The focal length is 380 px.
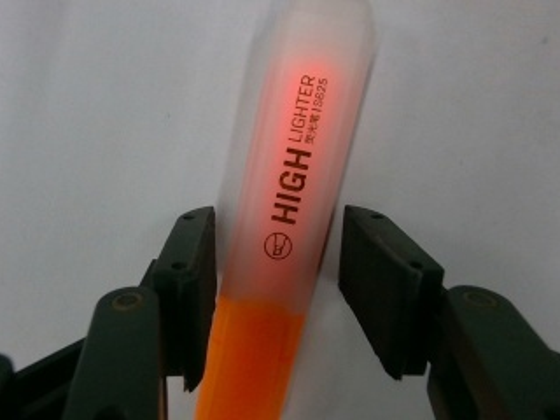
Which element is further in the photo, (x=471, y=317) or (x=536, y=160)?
(x=536, y=160)

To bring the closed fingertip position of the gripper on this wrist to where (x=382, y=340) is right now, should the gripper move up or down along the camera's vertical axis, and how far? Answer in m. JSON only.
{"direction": "down", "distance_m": 0.018}

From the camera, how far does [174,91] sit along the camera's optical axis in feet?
0.360

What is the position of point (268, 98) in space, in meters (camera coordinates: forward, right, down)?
(0.093, -0.003, -0.027)

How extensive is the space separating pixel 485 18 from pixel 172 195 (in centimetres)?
10.0

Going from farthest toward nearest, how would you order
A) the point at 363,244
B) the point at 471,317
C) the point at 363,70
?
the point at 363,70
the point at 363,244
the point at 471,317

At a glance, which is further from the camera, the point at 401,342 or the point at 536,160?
the point at 536,160

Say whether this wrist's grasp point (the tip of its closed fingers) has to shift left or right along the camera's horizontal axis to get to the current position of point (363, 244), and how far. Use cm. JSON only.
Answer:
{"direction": "right", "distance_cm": 1.8}

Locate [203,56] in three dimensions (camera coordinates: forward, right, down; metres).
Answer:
(0.109, -0.022, -0.045)

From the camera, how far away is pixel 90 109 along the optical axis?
0.110 meters

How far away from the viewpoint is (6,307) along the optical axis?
0.116 m

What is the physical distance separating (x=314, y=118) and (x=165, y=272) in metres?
0.053

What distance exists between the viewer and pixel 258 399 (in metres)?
0.090

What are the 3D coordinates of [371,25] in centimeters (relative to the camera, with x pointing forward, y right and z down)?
(10.7, 2.5, -5.1)

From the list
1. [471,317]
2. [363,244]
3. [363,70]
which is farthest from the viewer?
[363,70]

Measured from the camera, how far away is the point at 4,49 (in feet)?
0.358

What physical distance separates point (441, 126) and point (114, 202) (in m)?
0.098

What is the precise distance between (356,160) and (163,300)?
2.69 inches

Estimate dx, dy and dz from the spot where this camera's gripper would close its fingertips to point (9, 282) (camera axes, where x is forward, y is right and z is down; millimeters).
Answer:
(1, -87, 16)

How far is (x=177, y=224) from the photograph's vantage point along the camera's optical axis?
0.284 ft

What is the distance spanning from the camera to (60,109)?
0.362ft

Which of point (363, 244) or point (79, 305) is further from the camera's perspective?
point (79, 305)

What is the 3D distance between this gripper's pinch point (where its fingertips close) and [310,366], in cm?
4.1

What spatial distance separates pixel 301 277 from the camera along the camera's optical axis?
8.8cm

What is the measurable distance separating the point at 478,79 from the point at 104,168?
11.0 cm

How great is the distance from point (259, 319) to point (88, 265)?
0.062 meters

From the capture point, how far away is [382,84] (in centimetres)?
10.9
